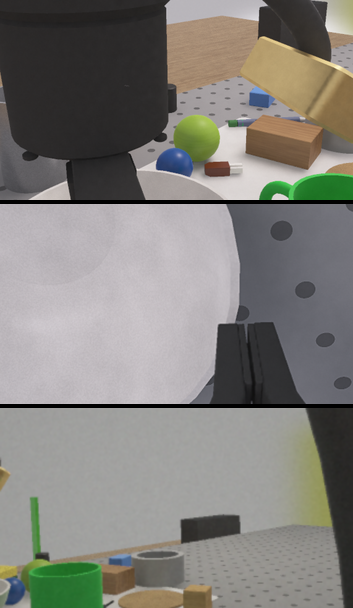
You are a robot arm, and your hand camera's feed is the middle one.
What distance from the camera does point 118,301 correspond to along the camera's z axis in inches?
8.06

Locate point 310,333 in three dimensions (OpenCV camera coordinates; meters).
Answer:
(0.072, 0.016, 0.223)

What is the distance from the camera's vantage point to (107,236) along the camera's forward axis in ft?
0.634

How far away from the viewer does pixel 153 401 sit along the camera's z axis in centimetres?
18.1

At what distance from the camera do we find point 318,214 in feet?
0.603

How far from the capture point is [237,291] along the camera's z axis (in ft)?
0.444

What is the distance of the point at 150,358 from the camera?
0.626 feet

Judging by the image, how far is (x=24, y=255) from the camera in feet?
0.666

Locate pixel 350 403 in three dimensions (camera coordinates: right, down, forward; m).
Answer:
(0.106, 0.061, 0.252)

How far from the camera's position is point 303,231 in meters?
0.189

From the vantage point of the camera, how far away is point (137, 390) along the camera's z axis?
0.623ft
